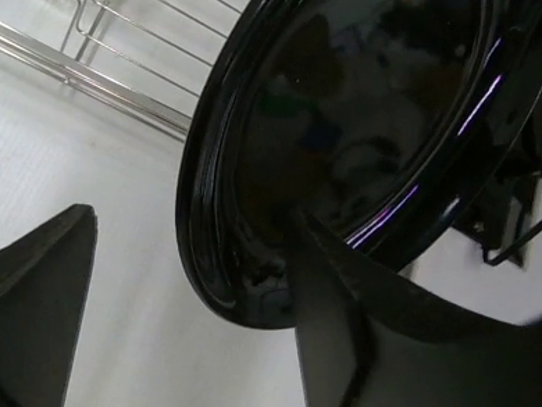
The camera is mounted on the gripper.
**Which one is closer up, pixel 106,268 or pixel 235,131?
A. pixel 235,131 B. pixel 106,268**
A

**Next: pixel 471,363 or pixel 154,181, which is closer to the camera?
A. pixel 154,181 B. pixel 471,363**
B

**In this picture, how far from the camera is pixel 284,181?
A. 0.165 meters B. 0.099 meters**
A

